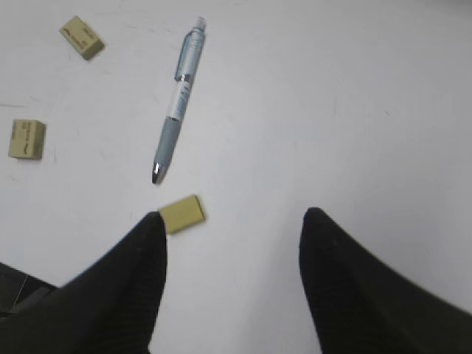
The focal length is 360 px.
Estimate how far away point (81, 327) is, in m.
0.061
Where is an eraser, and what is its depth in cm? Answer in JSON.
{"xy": [179, 215], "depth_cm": 26.5}
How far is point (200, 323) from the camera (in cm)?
26.2
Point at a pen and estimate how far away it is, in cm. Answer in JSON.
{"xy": [192, 46], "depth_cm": 29.7}
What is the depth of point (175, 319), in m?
0.264
